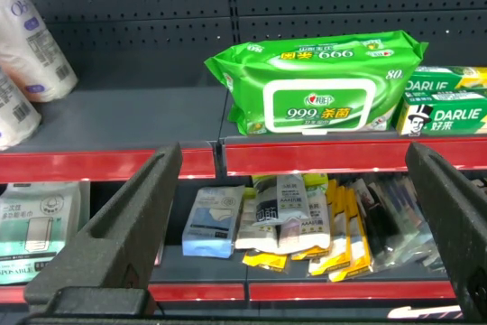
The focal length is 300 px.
### Could you tell me how long the green wipes pack at [313, 86] is in the real world, in cm? No need to be exact. Digits only.
20

### Measured side to side, is the green wipes pack at [313, 86] larger than 20 centimetres?
no

### In terms of depth, which comes first from the camera: the red edge strip at [408, 290] or the green wipes pack at [313, 86]?
green wipes pack

